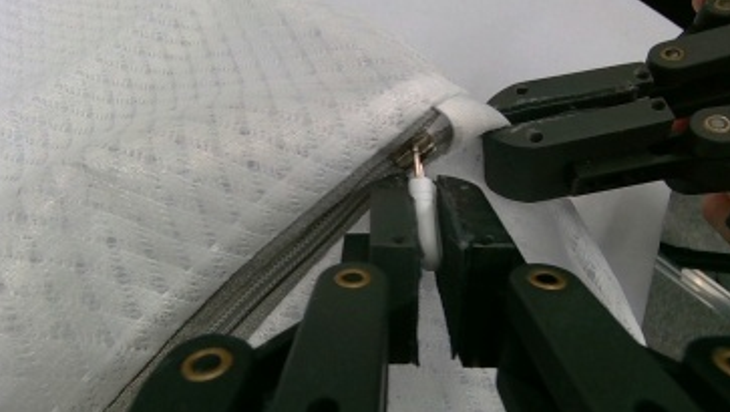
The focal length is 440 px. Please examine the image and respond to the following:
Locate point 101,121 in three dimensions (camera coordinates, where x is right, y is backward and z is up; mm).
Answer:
(-84, -141, 27)

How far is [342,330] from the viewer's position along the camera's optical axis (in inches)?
2.43

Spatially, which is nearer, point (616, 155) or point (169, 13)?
point (616, 155)

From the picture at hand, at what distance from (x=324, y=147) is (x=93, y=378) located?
0.083m

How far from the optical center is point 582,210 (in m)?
0.188

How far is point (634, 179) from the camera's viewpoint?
5.12 inches

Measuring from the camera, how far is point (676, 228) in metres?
1.145

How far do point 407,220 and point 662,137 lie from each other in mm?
88

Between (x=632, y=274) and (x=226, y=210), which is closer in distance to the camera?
(x=226, y=210)

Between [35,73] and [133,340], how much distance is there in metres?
0.098

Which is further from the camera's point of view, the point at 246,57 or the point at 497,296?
the point at 246,57

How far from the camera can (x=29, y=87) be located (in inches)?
5.55

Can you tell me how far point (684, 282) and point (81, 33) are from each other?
125.8 centimetres

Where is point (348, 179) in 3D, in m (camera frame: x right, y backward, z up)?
(-0.004, -0.118, 0.007)

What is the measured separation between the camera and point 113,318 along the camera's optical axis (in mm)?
113

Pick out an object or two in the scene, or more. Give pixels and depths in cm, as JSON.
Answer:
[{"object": "grey zipper", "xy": [294, 256], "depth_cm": 12.9}]

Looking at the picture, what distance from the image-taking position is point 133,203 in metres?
0.125

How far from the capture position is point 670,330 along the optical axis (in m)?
0.965
